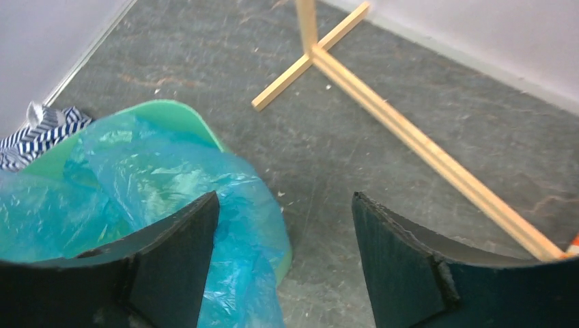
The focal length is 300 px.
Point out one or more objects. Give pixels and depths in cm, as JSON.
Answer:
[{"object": "wooden stand", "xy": [382, 102], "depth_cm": 44.8}, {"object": "mint-green trash bin", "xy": [171, 113], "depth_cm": 25.4}, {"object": "blue-and-white striped cloth", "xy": [41, 130], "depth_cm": 50.0}, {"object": "light-blue trash bag", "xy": [157, 178], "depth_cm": 20.5}]

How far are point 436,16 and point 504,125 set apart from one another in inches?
8.14

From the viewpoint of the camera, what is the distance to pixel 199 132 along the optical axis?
0.253m

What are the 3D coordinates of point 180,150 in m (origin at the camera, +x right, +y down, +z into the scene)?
(-0.079, -0.011, 0.216)

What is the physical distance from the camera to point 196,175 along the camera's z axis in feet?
0.660

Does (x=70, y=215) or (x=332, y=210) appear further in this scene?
(x=332, y=210)

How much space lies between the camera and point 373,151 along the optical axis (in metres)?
0.476

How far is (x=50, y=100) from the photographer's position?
59.4 centimetres

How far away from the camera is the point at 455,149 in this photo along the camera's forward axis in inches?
18.06

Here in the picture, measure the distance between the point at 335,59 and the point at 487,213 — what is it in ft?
1.129

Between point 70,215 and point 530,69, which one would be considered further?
point 530,69

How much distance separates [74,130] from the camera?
48.7 centimetres

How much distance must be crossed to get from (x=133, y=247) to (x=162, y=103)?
19.8 cm

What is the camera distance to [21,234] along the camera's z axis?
0.738ft

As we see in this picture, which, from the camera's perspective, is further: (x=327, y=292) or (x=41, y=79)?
(x=41, y=79)

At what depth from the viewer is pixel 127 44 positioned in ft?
1.972

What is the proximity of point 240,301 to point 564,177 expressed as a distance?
1.645 feet

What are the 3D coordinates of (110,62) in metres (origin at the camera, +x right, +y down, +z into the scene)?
(-0.360, -0.208, 0.595)
